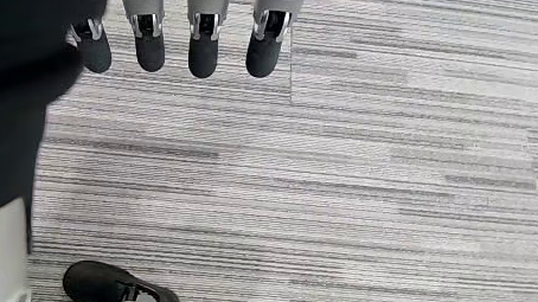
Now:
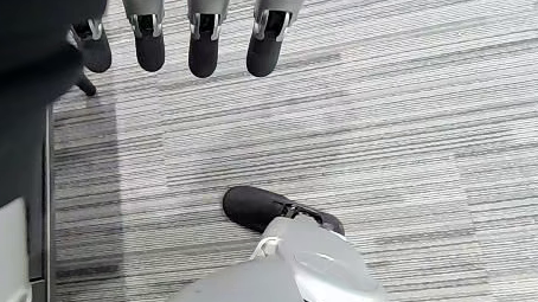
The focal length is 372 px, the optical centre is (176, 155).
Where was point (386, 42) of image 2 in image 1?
[261, 154]
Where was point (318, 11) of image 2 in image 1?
[211, 106]
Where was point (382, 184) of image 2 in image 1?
[220, 293]
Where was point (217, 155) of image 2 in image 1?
[73, 227]
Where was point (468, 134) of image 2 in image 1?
[305, 263]
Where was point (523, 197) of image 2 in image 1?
out of view
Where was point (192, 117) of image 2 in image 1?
[61, 179]
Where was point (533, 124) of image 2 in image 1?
[361, 268]
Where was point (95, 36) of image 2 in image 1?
on the gripper
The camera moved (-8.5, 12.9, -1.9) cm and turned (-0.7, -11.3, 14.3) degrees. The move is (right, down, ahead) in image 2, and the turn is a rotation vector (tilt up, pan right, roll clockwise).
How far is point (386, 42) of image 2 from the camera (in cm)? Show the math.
Match in image 1: (261, 154)
Lens distortion: small
Without the rotation = (261, 154) rotated by (0.7, 11.3, -14.3) degrees = (338, 117)
Shift in y = 117 - 42 = 75 px
Pixels from centre = 117 - 155 = -38 px
Depth = (focal length * move down - pixels from centre * move ahead) / shift = (372 * 12.9 - (-38) * (-1.9)) / 75 = (4798.8 - 72.2) / 75 = 4726.6 / 75 = 63.0 cm
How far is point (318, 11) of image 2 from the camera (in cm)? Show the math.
Match in image 1: (211, 106)
Lens distortion: small
Without the rotation = (211, 106) rotated by (0.7, 11.3, -14.3) degrees = (272, 83)
Shift in y = 83 - 11 = 72 px
Pixels from centre = 83 - 155 = -72 px
Depth = (focal length * move down - pixels from centre * move ahead) / shift = (372 * 12.9 - (-72) * (-1.9)) / 72 = (4798.8 - 136.8) / 72 = 4662 / 72 = 64.8 cm
